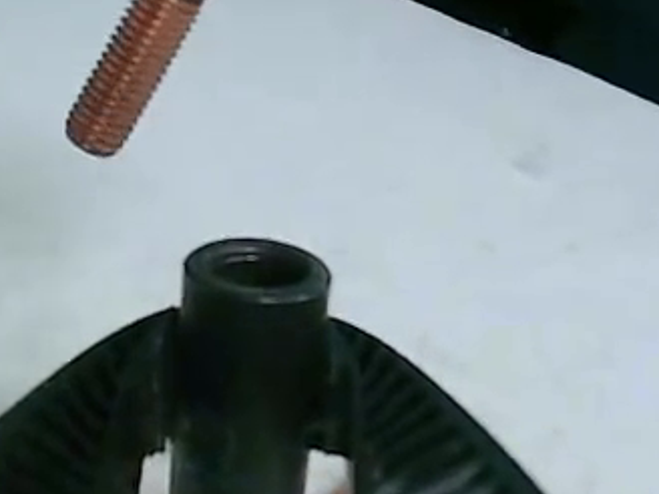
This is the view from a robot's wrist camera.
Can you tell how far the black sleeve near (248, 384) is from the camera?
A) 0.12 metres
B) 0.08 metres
A)
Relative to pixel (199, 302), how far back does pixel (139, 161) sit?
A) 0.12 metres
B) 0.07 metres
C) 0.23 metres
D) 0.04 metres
C)
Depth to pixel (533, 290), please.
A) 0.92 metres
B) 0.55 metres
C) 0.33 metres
C)
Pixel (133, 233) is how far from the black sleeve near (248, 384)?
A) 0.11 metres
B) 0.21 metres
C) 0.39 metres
B)
